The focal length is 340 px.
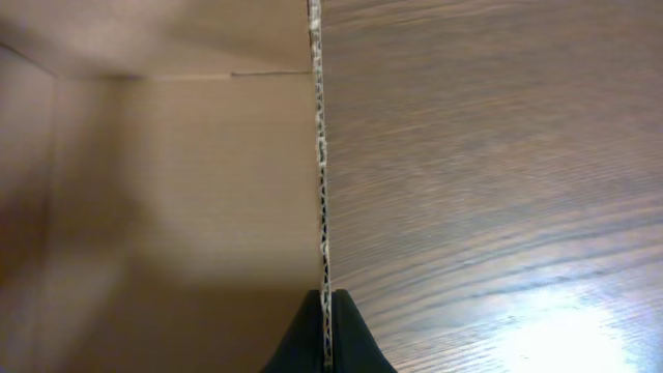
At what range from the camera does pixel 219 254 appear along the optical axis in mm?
168

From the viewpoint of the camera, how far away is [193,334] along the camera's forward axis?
0.534 feet

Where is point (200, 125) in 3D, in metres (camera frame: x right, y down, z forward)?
(-0.069, -0.032, 0.177)

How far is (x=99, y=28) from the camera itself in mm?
158

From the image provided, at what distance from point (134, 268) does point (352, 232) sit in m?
0.11

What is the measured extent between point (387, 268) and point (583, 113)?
15.0 centimetres

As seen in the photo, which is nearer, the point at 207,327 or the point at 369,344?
the point at 369,344

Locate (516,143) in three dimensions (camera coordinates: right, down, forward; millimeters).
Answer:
(105, -25, 191)

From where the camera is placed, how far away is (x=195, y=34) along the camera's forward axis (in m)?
0.17

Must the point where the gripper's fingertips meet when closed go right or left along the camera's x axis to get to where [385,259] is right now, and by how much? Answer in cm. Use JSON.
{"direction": "right", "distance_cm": 2.9}

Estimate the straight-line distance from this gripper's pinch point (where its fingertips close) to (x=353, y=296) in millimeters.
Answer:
79

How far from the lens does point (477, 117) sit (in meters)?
0.19

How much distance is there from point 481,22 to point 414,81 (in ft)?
0.19

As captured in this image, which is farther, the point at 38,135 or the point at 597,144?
the point at 597,144

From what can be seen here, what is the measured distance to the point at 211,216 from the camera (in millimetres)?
171

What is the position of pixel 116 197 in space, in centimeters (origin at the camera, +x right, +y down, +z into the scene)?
(-11.0, 0.5, 17.1)

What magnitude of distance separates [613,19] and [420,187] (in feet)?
0.56

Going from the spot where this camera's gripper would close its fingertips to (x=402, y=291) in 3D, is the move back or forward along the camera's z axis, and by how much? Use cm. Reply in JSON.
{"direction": "forward", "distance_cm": 7.7}

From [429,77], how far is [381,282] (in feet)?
0.38

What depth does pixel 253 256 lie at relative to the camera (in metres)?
0.17

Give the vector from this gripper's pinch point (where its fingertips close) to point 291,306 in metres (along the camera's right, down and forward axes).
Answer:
(-0.019, 0.025, 0.072)

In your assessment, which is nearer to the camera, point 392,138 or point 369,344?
point 369,344

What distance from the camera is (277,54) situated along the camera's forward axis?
0.579ft

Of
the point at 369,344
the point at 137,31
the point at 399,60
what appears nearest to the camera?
the point at 369,344

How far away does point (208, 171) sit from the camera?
0.17 m

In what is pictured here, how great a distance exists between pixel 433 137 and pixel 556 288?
106 millimetres

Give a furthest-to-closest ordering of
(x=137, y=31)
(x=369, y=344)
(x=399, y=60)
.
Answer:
(x=399, y=60), (x=137, y=31), (x=369, y=344)
